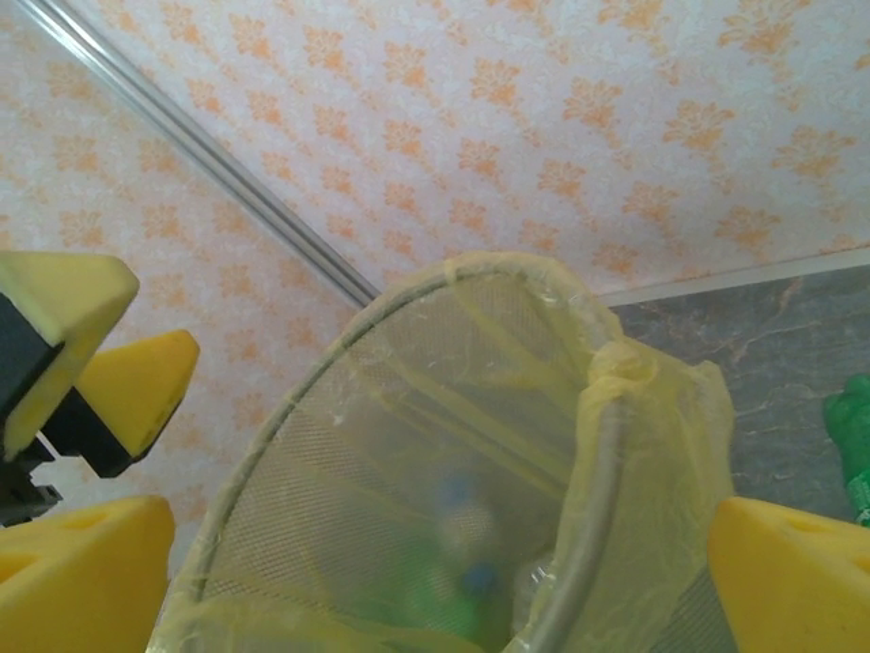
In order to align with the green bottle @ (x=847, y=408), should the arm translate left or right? In the photo, the green bottle @ (x=847, y=408) is found to the right of the gripper.
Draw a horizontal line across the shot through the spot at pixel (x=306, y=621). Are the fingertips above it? Yes.
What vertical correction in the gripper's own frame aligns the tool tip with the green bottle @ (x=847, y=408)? In the gripper frame, the vertical correction needed to align with the green bottle @ (x=847, y=408) is 13.1 centimetres down.
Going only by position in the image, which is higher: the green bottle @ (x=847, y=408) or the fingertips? In the image, the green bottle @ (x=847, y=408) appears higher than the fingertips.
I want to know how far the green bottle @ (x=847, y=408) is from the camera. Along the camera's viewing axis, the green bottle @ (x=847, y=408) is 34.8 centimetres out.
